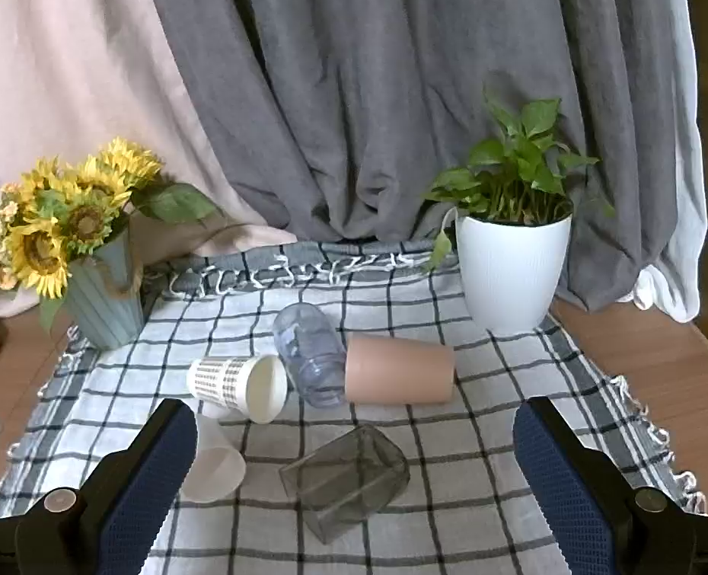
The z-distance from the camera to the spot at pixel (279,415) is 48.8 cm.
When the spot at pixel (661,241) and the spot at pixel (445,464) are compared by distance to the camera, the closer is the spot at pixel (445,464).
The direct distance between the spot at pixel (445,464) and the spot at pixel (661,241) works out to 39.9 cm.
